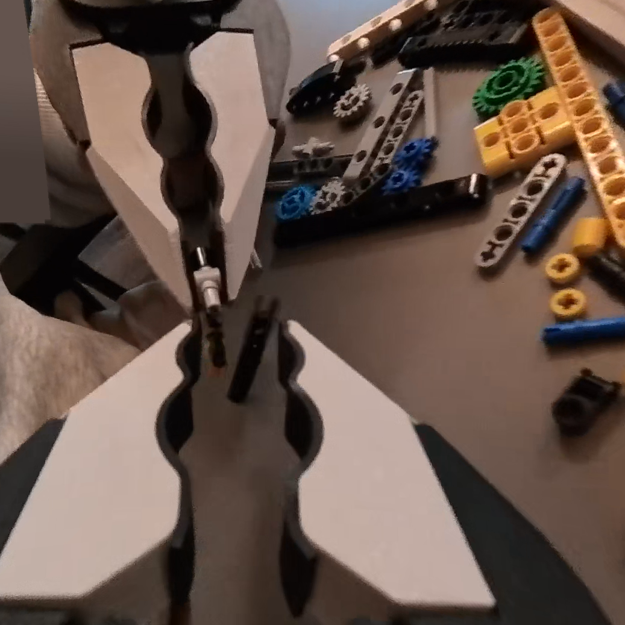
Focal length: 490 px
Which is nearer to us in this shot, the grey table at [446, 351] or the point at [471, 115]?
the grey table at [446, 351]
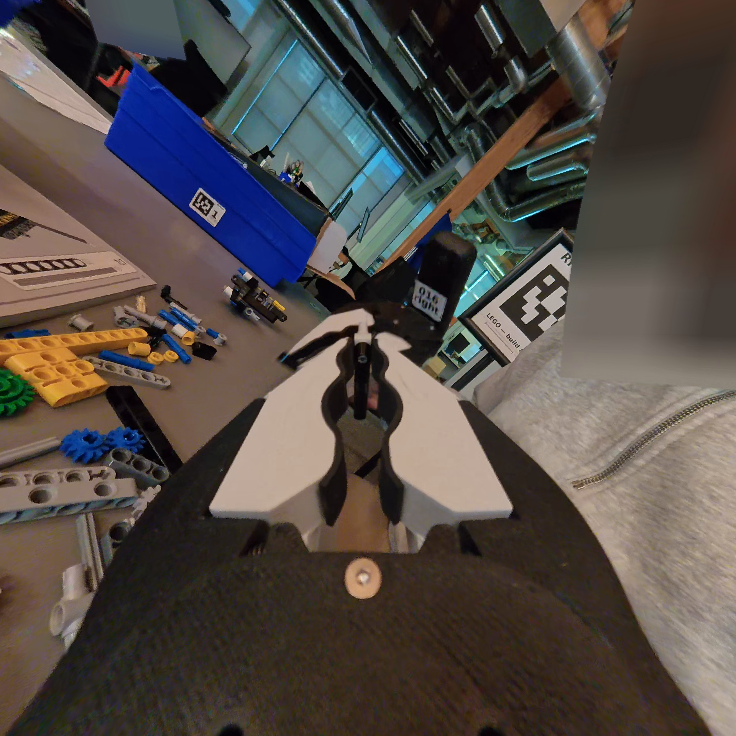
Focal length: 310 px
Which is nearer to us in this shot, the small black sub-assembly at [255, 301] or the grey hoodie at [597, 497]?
the grey hoodie
